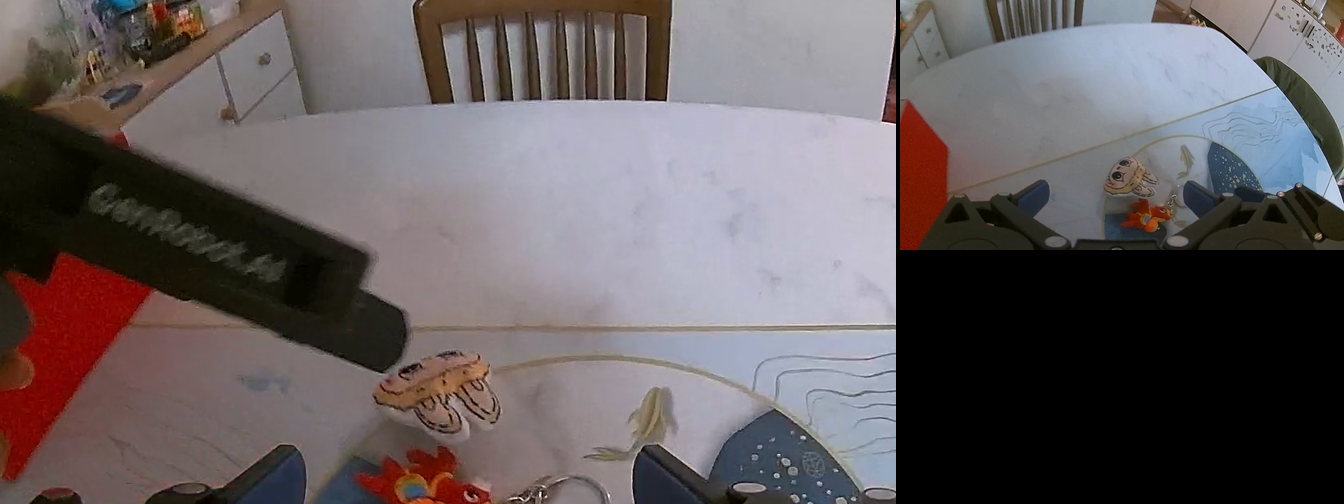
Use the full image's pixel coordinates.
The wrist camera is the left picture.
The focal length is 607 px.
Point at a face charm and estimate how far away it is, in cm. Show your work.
Pixel: (438, 392)
Endpoints: (390, 417), (489, 384)
Size in pixels = √((489 - 390)² + (417 - 384)²) = 104 px
Actual size ≈ 4.5 cm
Depth = focal length × actual size / size in pixels = 607 × 4.5 / 104 = 26.3 cm
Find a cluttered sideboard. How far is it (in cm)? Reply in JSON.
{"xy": [177, 37], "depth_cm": 87.2}
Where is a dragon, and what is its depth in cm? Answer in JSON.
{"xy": [432, 492], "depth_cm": 23.1}
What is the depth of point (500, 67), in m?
1.054
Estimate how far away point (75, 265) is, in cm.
31.1
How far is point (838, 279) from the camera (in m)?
0.311
